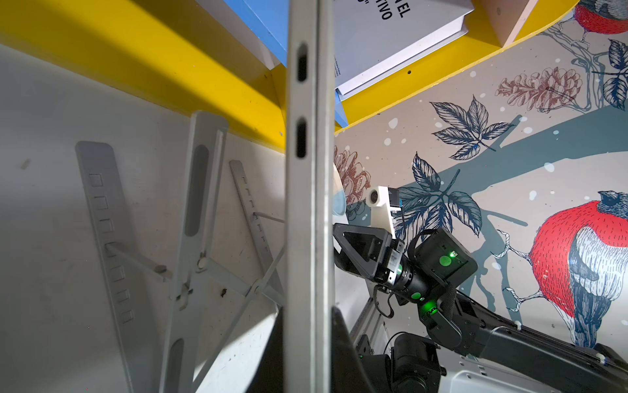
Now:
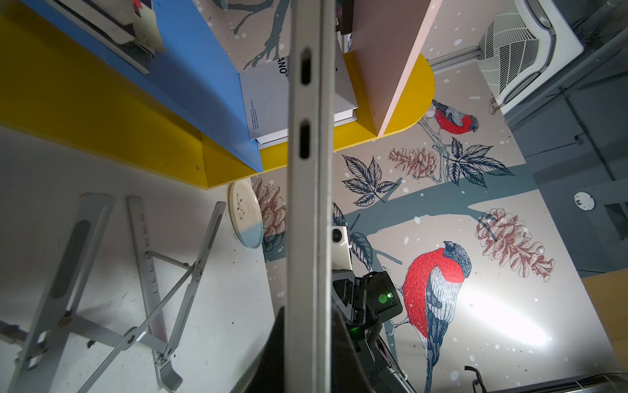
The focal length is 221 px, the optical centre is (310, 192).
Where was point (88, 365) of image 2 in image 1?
[224, 312]
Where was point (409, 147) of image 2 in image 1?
[530, 71]
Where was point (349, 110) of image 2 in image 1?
[459, 18]
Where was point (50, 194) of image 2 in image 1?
[172, 156]
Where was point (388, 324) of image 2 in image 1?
[510, 297]
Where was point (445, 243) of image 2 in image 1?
[602, 193]
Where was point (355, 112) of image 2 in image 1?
[465, 21]
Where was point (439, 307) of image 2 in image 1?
[593, 279]
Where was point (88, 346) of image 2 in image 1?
[222, 294]
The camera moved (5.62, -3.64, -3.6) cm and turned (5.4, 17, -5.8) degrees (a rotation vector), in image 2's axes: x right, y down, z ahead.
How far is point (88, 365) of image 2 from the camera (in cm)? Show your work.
Same point in image 1: (224, 312)
Lens distortion: small, but non-square pixels can throw off triangulation
Depth: about 21.8 cm
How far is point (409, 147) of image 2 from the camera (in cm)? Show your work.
Same point in image 1: (530, 71)
Lens distortion: small, but non-square pixels can throw off triangulation
Depth: about 82.0 cm
